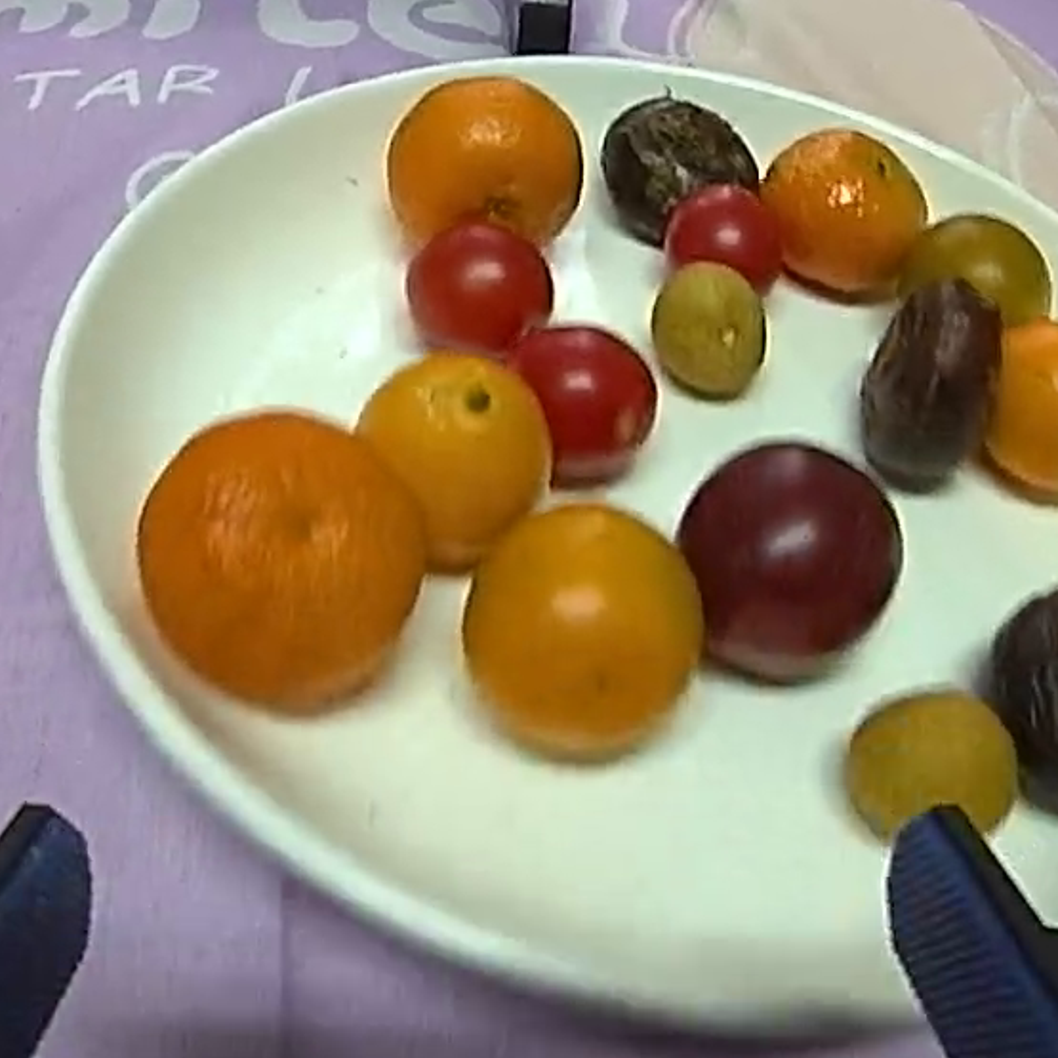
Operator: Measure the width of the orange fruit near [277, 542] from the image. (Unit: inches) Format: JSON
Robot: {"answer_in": 1.7}
